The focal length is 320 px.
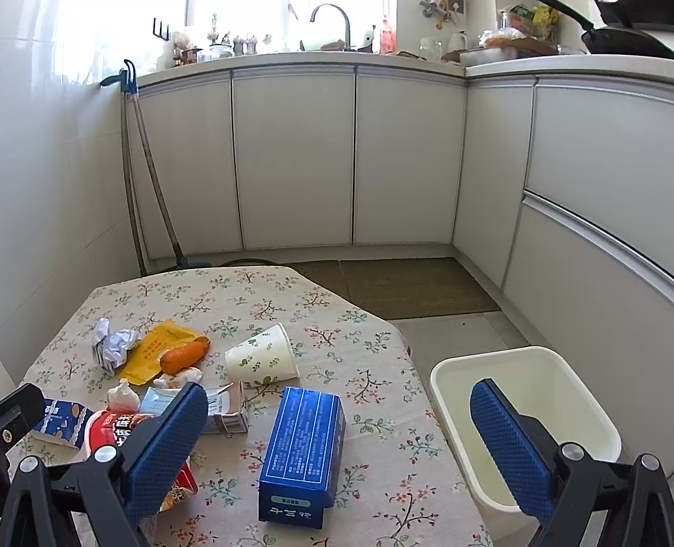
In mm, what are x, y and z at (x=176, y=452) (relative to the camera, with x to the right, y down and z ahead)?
(-48, 52, 76)

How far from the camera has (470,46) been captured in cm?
117.3

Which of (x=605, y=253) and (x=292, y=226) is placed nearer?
(x=605, y=253)

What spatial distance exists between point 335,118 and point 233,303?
747 mm

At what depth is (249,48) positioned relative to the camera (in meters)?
1.296

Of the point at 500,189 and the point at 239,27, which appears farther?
the point at 239,27

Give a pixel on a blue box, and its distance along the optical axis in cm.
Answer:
(305, 435), 25.6 cm

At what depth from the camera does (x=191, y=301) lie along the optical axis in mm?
506

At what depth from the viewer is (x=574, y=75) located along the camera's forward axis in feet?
1.535

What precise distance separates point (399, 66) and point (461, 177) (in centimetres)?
46.8

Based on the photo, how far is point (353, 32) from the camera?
1.169m

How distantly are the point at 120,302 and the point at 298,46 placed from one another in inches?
57.36

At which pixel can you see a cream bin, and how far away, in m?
(567, 408), 0.343 m

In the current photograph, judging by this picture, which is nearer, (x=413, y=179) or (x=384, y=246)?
(x=413, y=179)

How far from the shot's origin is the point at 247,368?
13.80 inches

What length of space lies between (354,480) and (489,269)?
881mm

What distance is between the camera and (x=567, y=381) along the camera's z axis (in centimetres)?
35.4

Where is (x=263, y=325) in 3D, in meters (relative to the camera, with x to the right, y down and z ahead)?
(-0.108, 0.076, 0.463)

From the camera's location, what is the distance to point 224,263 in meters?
1.170
